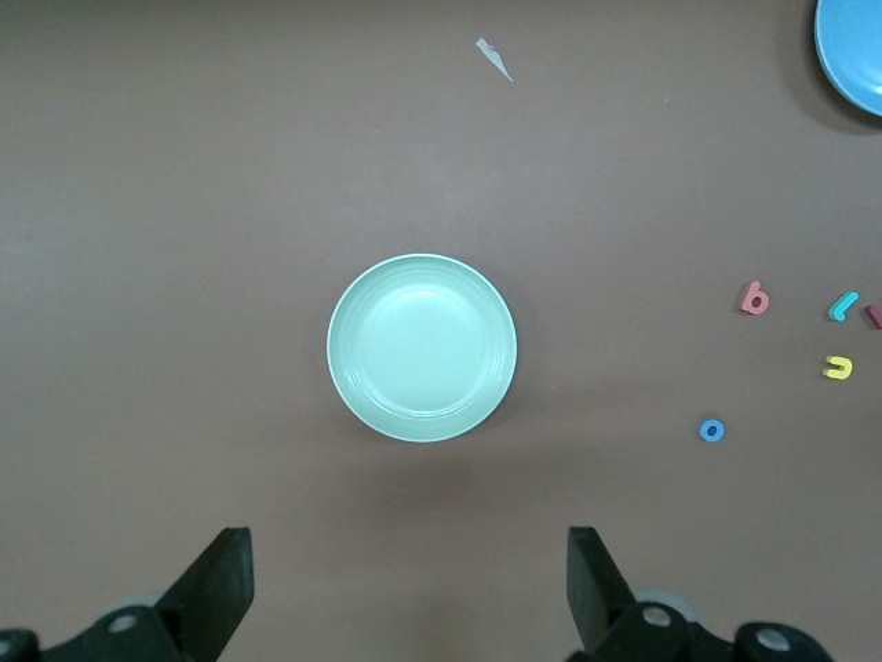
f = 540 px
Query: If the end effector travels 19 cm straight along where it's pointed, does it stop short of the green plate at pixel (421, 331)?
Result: Yes.
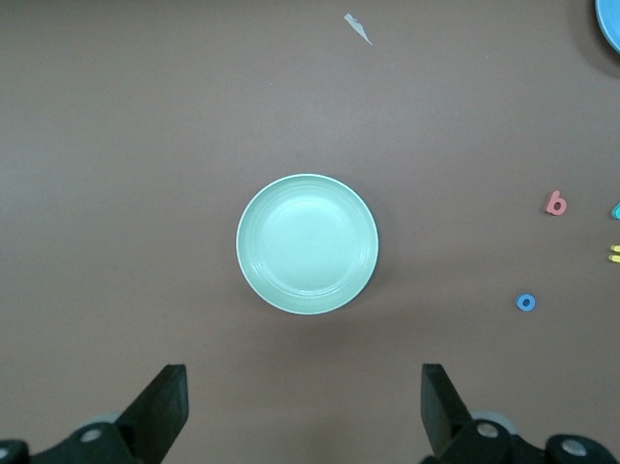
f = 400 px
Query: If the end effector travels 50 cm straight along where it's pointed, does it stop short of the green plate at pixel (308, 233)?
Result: No.
